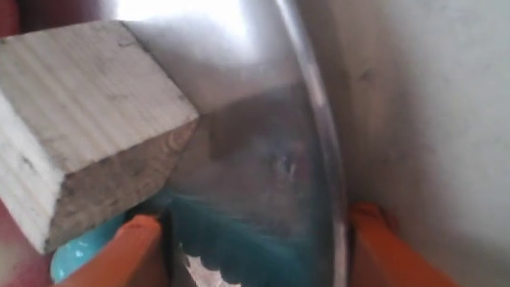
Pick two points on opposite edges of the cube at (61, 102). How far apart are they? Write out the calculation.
Physical span ≈ 6.9 cm
Endpoints: (15, 35), (133, 206)
Apparent span = √((133 − 15)² + (206 − 35)²) = 208 px
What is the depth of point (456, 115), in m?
0.100
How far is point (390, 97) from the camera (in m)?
0.108
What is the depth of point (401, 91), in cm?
10.6
